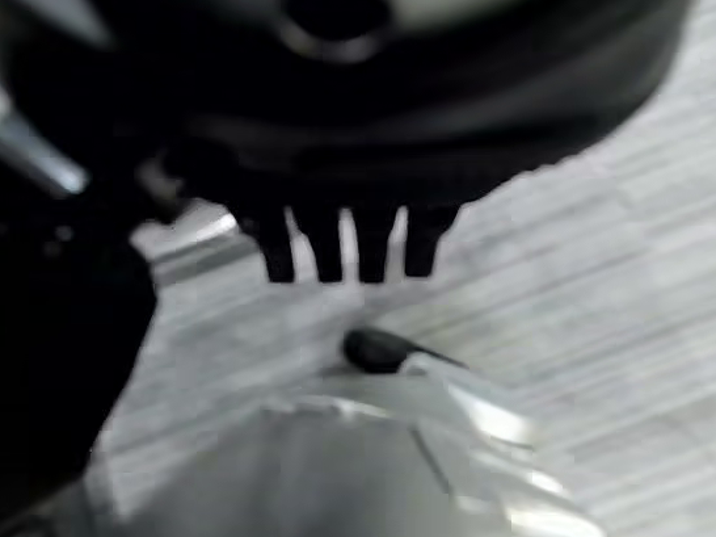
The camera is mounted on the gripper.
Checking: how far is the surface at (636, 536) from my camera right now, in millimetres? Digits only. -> 551
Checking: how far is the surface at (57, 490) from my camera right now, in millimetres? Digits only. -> 77
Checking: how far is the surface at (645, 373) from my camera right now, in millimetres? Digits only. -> 571
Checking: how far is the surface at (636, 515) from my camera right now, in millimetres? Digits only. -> 552
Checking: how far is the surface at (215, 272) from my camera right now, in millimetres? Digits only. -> 628
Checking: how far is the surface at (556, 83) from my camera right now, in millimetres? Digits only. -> 76
